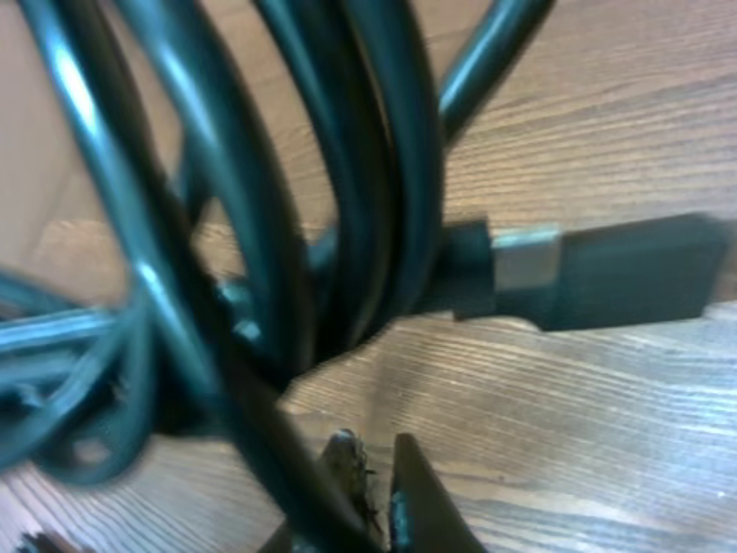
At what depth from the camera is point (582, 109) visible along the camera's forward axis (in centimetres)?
36.4

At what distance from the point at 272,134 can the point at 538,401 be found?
16.92 inches

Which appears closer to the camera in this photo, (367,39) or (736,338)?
(367,39)

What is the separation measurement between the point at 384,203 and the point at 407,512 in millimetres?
40

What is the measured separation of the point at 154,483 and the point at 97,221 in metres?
0.45

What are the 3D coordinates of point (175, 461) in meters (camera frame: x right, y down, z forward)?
(-0.177, 0.171, 0.464)

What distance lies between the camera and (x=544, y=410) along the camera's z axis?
0.30 meters

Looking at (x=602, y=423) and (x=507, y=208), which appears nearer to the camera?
(x=602, y=423)

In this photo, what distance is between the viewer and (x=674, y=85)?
330 mm

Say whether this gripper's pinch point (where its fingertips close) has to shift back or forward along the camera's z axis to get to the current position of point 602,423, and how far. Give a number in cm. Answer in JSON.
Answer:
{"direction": "forward", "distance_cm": 18.4}

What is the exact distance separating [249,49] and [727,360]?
676mm

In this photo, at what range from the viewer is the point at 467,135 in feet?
1.37

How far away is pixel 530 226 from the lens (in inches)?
13.81

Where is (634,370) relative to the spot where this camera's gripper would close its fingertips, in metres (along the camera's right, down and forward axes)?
(0.150, 0.020, 0.184)

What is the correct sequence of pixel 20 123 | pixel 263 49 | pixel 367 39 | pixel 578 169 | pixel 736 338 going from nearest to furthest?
1. pixel 367 39
2. pixel 736 338
3. pixel 578 169
4. pixel 263 49
5. pixel 20 123

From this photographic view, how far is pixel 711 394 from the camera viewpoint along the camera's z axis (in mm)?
254

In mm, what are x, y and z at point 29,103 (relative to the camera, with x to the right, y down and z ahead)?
(-578, -295, 863)

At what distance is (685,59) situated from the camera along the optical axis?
0.33 meters

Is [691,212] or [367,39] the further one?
[691,212]

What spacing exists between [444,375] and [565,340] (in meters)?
0.09

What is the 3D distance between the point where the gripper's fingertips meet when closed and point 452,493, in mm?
245

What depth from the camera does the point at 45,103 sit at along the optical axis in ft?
2.89

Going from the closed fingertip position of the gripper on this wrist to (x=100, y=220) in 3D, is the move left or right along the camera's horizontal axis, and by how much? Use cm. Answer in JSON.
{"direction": "left", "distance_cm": 40.3}

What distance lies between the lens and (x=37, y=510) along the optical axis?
0.56 meters

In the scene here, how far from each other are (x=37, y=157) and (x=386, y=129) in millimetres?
1018

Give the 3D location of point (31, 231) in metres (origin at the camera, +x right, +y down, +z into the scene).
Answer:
(-0.586, -0.079, 0.881)

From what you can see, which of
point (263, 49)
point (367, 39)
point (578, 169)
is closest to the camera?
point (367, 39)
